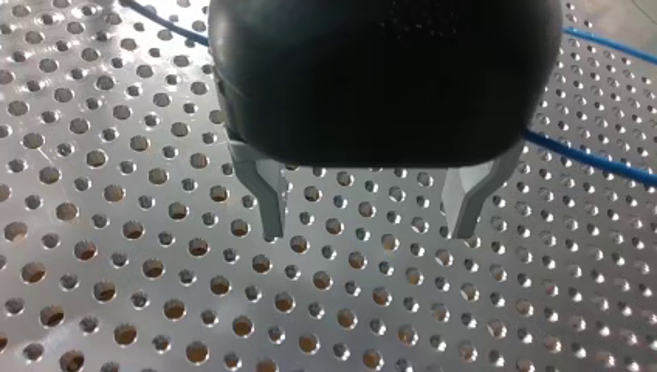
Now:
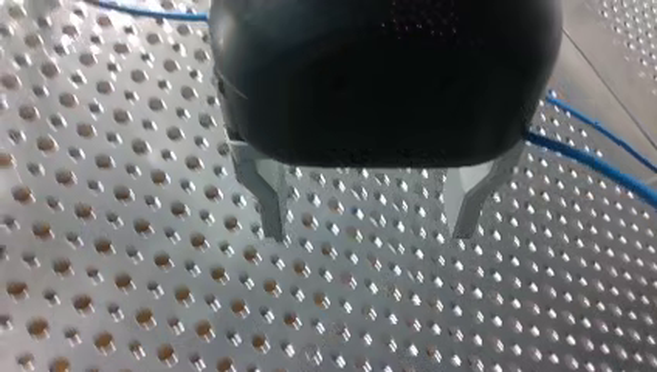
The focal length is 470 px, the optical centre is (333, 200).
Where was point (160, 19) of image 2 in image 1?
hidden
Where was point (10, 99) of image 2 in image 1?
[62, 113]
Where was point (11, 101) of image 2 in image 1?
[63, 113]
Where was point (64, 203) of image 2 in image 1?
[109, 220]
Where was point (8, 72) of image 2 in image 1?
[62, 85]
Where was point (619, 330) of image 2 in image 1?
out of view
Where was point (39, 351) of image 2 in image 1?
out of view
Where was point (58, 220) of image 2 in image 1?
[101, 238]
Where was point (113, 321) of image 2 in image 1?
[155, 356]
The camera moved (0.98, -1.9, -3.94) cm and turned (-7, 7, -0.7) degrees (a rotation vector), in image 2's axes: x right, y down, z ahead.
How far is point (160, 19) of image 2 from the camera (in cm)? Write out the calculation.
Match in image 1: hidden, so can't triangulate
Depth by eye: about 29.0 cm
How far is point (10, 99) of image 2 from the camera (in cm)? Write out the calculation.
Match in image 1: (62, 113)
Lens distortion: small
With the camera's turn undone = (62, 113) rotated by (7, -7, 0.7) degrees = (-30, 37)
Shift in y = 37 - 99 = -62 px
Pixels from centre = 37 - 200 = -163 px
Depth = (focal length * move down - pixels from centre * move ahead) / shift = (470 * (-1.9) - (-163) * (-3.94)) / (-62) = (-893 - 642.22) / (-62) = -1535.22 / (-62) = 24.8 cm
